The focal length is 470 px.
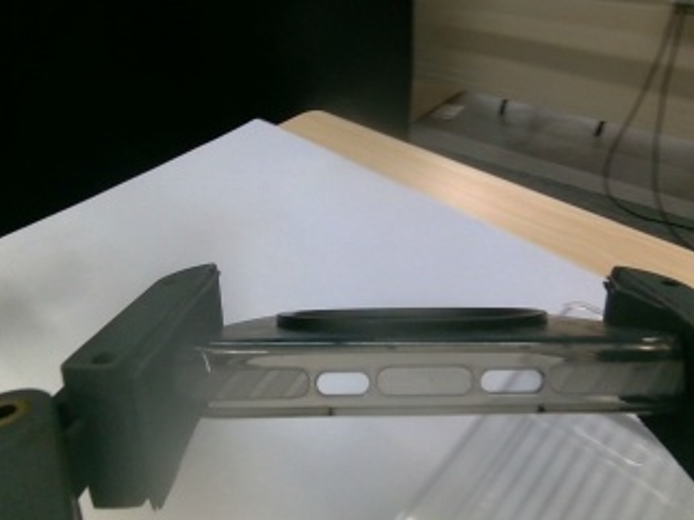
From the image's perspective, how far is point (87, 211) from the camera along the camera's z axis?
56.6 centimetres

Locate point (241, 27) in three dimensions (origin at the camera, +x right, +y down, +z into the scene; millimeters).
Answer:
(-208, -465, 943)

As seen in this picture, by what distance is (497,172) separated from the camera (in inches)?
65.64

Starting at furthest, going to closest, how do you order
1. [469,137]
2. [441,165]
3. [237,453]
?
[469,137]
[441,165]
[237,453]

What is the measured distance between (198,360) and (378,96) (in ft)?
4.483

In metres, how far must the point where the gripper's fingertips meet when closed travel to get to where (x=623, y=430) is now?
0.251

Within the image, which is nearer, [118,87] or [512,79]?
[118,87]

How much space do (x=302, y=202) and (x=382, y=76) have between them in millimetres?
942

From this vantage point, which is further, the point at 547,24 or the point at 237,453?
the point at 547,24

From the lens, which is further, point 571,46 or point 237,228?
point 571,46

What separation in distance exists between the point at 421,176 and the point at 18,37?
62.2 cm

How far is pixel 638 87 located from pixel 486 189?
1.032 metres

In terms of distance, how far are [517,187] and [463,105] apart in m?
1.703

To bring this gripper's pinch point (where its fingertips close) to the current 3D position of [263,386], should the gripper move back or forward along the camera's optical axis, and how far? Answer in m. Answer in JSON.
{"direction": "back", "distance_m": 0.037}

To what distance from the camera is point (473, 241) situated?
432mm

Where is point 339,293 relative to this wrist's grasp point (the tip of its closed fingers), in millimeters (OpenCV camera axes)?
(-20, 21, 295)

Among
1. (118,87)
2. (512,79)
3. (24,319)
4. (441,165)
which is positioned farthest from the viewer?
(512,79)

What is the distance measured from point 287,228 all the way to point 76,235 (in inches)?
9.52

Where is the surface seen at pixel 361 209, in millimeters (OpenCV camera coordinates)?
(15, -53, 493)

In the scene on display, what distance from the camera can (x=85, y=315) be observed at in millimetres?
432

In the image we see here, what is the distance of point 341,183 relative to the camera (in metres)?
0.532

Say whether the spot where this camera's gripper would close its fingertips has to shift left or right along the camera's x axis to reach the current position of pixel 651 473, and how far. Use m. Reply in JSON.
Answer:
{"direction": "right", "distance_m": 0.162}

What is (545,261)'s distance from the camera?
0.401m

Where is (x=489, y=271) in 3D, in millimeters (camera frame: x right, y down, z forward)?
(123, 10, 402)

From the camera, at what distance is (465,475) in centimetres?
27.9

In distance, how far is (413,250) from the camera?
43.5 centimetres

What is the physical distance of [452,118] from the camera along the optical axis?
2007 mm
